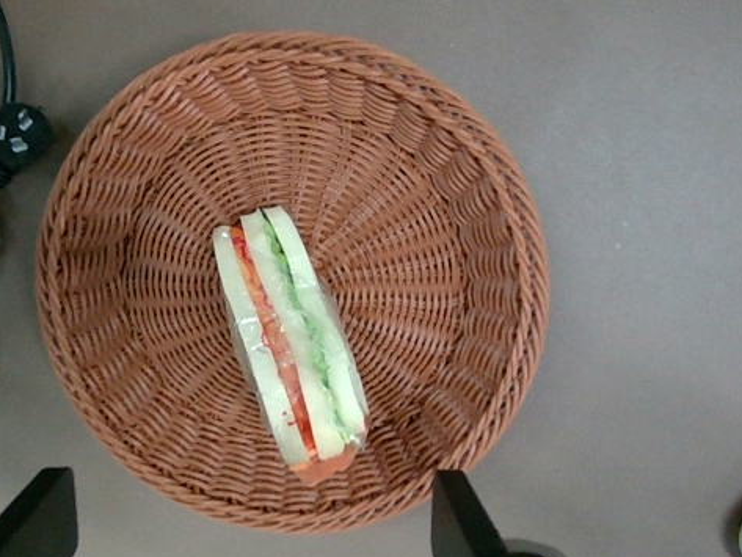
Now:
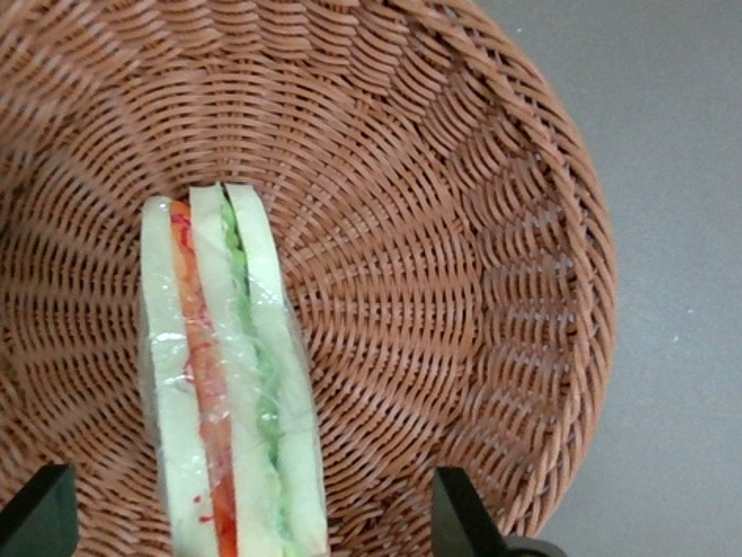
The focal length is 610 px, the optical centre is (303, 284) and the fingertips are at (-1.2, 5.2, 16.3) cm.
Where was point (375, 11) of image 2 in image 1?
[339, 76]
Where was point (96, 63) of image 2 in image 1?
[160, 145]
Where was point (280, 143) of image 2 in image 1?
[294, 171]
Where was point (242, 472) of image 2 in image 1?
[308, 393]
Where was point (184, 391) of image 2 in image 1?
[264, 352]
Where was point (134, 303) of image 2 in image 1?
[219, 299]
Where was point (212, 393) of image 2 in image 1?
[281, 350]
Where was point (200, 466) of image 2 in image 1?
[282, 394]
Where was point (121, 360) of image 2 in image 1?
[219, 339]
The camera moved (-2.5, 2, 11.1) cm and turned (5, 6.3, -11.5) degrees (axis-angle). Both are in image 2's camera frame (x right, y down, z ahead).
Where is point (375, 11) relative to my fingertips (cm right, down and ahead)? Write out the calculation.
Same point in image 1: (339, 76)
Lens distortion: small
Corrected for the turn = (339, 76) rotated by (-5, -6.3, 11.5) degrees = (307, 139)
Parallax in y = 139 - 11 = 128 px
Pixels from centre = 139 - 284 = -145 px
Depth = (focal length * move down - pixels from centre * move ahead) / parallax = (610 * 2 - (-145) * 11.1) / 128 = (1220 - (-1609.5)) / 128 = 2829.5 / 128 = 22.1 cm
Right of the camera = (x - centre x) * depth / focal length = (375 - 303) * 22.1 / 610 = 2.6 cm
Down from the camera = (y - centre y) * depth / focal length = (11 - 284) * 22.1 / 610 = -9.9 cm
Offset = (right, down, depth) - fingertips = (2.6, -9.9, 22.1) - (-1.2, 5.2, 16.3) = (3.8, -15.1, 5.8) cm
Would the fingertips close on that exact spot? no
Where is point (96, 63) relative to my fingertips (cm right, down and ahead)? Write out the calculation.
Same point in image 1: (160, 145)
Lens distortion: small
Corrected for the turn = (160, 145) rotated by (-5, -6.3, 11.5) degrees = (117, 164)
Parallax in y = 164 - 63 = 101 px
Pixels from centre = 164 - 284 = -120 px
Depth = (focal length * move down - pixels from centre * move ahead) / parallax = (610 * 2 - (-120) * 11.1) / 101 = (1220 - (-1332)) / 101 = 2552 / 101 = 25.3 cm
Right of the camera = (x - centre x) * depth / focal length = (96 - 303) * 25.3 / 610 = -8.6 cm
Down from the camera = (y - centre y) * depth / focal length = (63 - 284) * 25.3 / 610 = -9.2 cm
Offset = (right, down, depth) - fingertips = (-8.6, -9.2, 25.3) - (-1.2, 5.2, 16.3) = (-7.4, -14.4, 9.0) cm
Would the fingertips close on that exact spot? no
